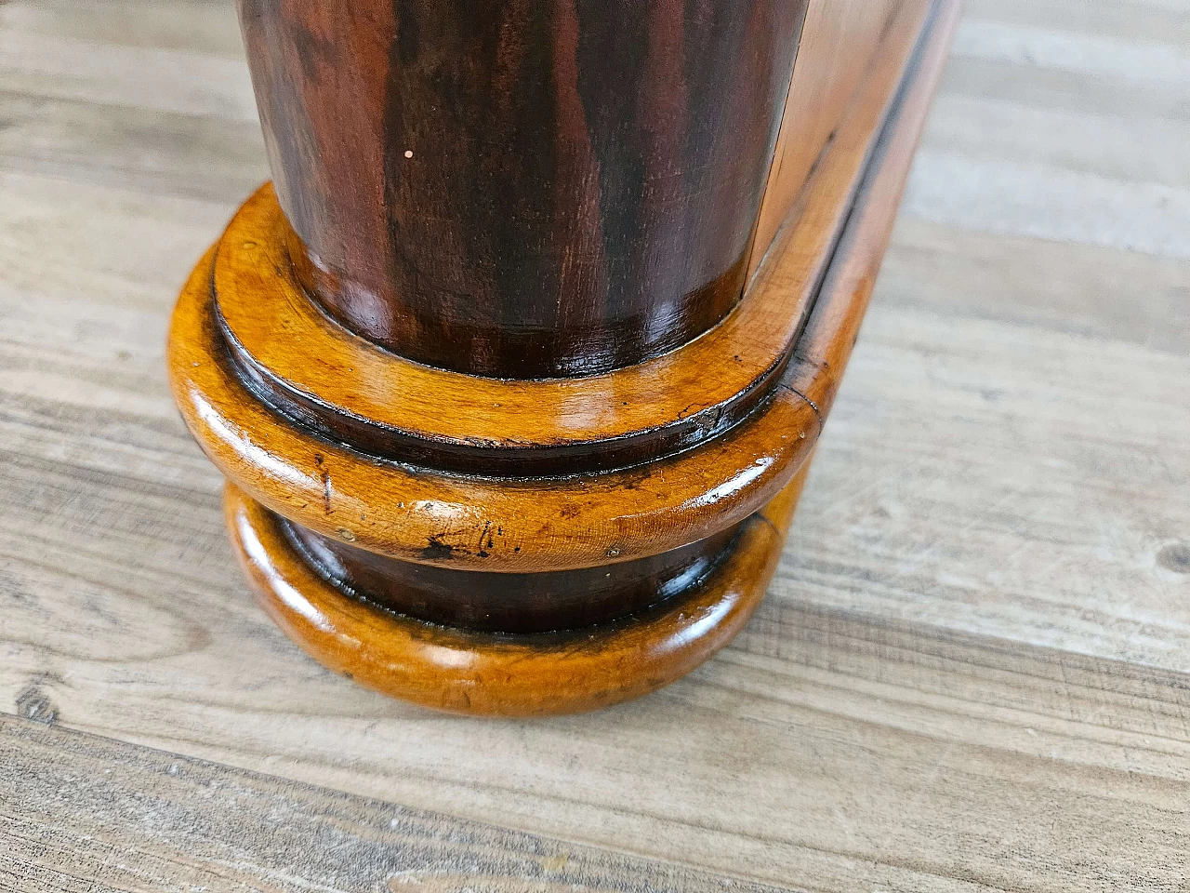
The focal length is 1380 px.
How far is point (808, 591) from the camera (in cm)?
38.2
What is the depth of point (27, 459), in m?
0.40
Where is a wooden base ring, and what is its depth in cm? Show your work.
Position in the image: (505, 654)
Edge pixels: (267, 611), (738, 630)
Apparent size = sqrt((738 - 267)^2 + (630 - 611)^2) = 471 px
Actual size: about 11.5 cm
Depth = focal length * actual size / apparent size = 1380 * 11.5 / 471 = 33.7 cm
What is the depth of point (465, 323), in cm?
28.7
